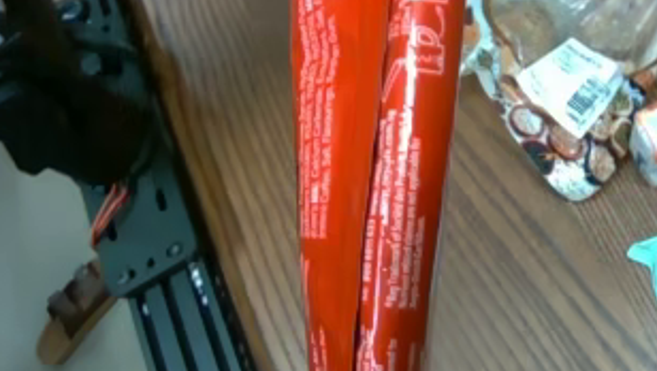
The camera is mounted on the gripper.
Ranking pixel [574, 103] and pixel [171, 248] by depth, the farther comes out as pixel [171, 248].
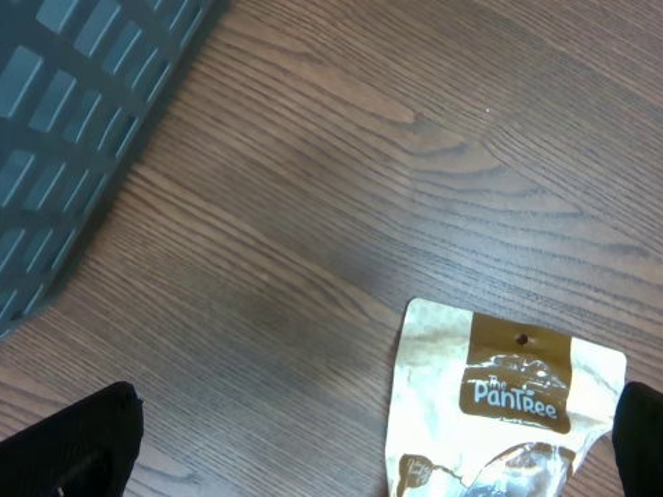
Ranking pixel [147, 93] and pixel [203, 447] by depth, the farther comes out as pixel [203, 447].
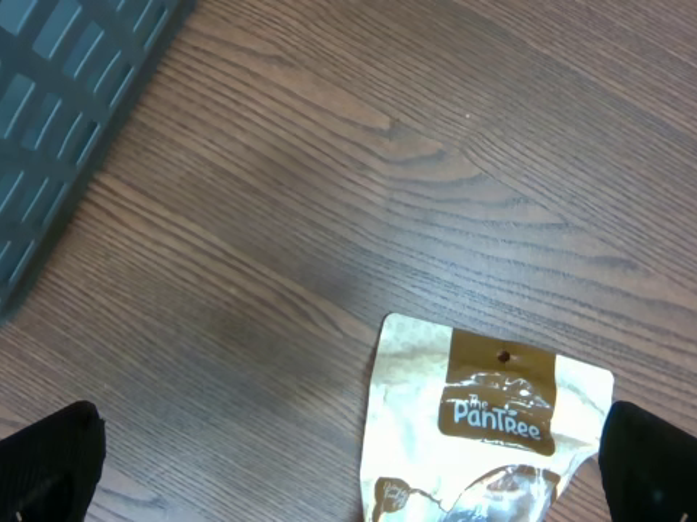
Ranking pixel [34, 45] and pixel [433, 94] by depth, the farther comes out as pixel [433, 94].
